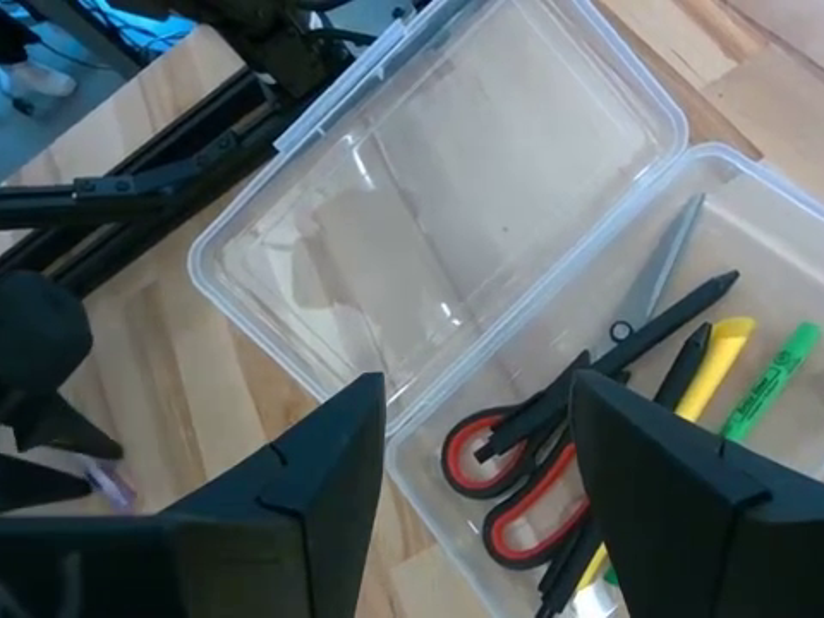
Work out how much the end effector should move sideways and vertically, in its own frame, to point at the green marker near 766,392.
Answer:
The alignment correction needed for the green marker near 766,392 in gripper coordinates is 13 centimetres to the right and 6 centimetres down.
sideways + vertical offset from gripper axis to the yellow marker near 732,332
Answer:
Move the gripper 12 centimetres to the right and 4 centimetres down.
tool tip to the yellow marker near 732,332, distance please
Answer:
That's about 18 centimetres.
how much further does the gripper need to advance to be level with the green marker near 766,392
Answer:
Roughly 11 centimetres.
